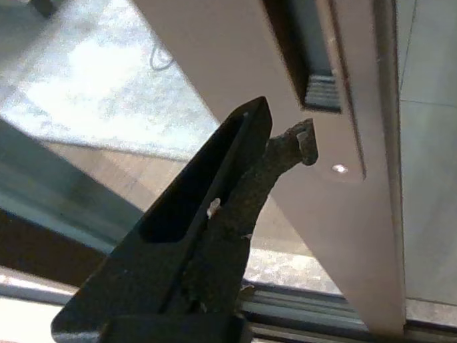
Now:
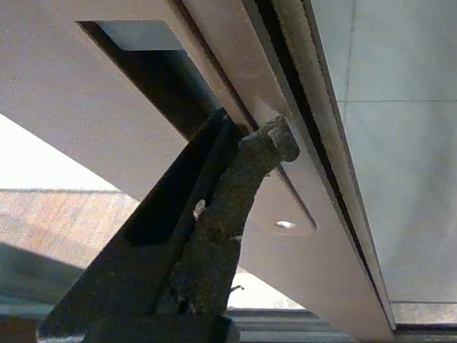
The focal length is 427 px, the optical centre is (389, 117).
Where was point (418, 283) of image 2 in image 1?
[453, 286]
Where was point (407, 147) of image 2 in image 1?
[455, 150]
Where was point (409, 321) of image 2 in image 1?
[439, 322]
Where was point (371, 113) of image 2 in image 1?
[423, 113]
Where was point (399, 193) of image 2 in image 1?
[443, 194]
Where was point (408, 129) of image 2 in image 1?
out of view
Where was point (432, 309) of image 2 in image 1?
out of view
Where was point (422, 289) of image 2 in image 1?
out of view
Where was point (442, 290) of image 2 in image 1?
out of view
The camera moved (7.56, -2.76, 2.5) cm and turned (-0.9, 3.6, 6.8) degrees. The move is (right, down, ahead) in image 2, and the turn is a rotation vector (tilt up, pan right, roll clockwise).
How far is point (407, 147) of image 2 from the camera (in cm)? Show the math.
In image 1: (455, 150)
Lens distortion: small
Corrected for the turn = (455, 150) rotated by (0.9, -3.6, -6.8) degrees = (431, 137)
Shift in x = 431 - 407 = 24 px
Pixels from centre = 431 - 389 = 42 px
Depth = (focal length · move right - pixels from centre · move ahead) / shift = (427 · 7.56 - 42 · 2.5) / 24 = (3228.12 - 105) / 24 = 3123.12 / 24 = 130.1 cm
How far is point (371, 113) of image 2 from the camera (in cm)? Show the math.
In image 1: (423, 113)
Lens distortion: small
Corrected for the turn = (423, 113) rotated by (0.9, -3.6, -6.8) degrees = (395, 104)
Shift in x = 395 - 371 = 24 px
Pixels from centre = 395 - 389 = 6 px
Depth = (focal length · move right - pixels from centre · move ahead) / shift = (427 · 7.56 - 6 · 2.5) / 24 = (3228.12 - 15) / 24 = 3213.12 / 24 = 133.9 cm
